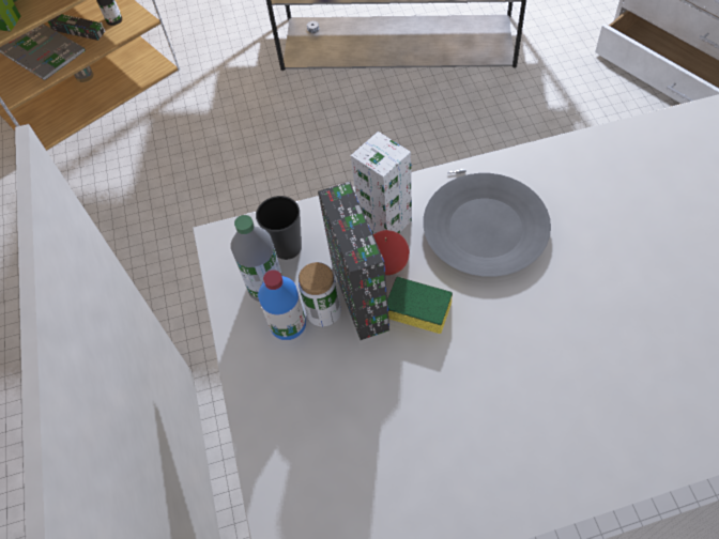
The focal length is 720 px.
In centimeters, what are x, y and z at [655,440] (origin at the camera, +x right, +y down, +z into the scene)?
(47.8, 27.6, 113.8)

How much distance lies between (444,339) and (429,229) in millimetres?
227

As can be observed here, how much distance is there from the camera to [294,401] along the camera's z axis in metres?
1.221

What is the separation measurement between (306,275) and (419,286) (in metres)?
0.210

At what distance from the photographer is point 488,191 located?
1417 millimetres

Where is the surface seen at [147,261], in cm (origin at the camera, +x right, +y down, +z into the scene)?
(-62.2, -2.4, 215.2)

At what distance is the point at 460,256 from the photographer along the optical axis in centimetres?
134.0

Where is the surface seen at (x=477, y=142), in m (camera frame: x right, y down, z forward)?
(0.383, -0.411, 2.310)

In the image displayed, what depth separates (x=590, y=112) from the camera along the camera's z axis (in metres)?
2.346

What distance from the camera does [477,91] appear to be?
2.431 meters

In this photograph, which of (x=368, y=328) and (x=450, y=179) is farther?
(x=450, y=179)

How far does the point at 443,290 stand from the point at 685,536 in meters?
0.582

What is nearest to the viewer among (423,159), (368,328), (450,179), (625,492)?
(625,492)

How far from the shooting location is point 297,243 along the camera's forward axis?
1.346 metres

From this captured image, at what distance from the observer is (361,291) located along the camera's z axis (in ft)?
3.721

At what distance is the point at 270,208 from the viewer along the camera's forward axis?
133.1 centimetres

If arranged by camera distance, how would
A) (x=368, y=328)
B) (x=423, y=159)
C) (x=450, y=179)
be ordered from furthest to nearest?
(x=423, y=159) → (x=450, y=179) → (x=368, y=328)

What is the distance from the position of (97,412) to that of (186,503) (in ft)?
1.549

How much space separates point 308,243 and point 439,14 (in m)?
1.596

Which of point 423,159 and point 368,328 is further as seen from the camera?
point 423,159

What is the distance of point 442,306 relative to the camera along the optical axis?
1.252m

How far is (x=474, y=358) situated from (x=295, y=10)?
1909mm
